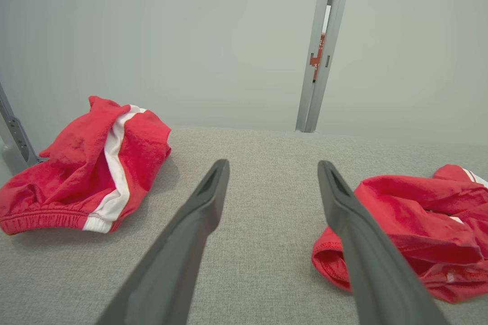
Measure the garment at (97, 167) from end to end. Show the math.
True span ≈ 16.3 cm
Edge pixels: (40, 227), (152, 112)
Span in the image = √((152 - 40)² + (227 - 112)²) = 161 px
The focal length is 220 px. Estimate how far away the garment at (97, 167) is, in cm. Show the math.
Depth = focal length × true span / span in the image = 220 × 16.3 / 161 = 22.3 cm
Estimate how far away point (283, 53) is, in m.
0.666
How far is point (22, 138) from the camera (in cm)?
72.9
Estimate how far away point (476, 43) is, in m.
0.676
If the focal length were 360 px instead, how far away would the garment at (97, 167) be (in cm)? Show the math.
Depth = focal length × true span / span in the image = 360 × 16.3 / 161 = 36.4 cm
